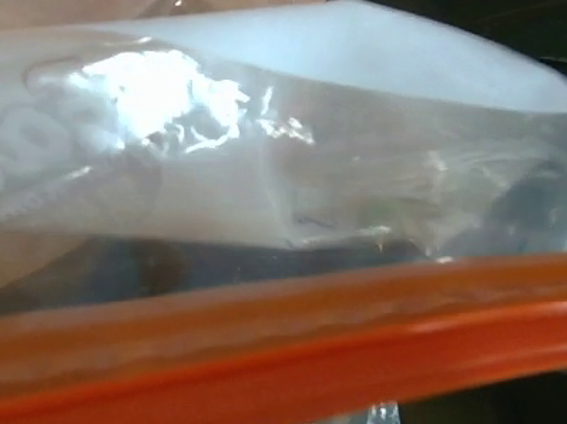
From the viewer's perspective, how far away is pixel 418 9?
123mm

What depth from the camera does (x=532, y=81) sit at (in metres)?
0.101

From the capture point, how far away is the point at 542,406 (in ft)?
0.212

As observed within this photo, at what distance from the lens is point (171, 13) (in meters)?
0.161

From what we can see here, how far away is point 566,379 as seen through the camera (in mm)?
61

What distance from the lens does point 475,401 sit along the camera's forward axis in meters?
0.084
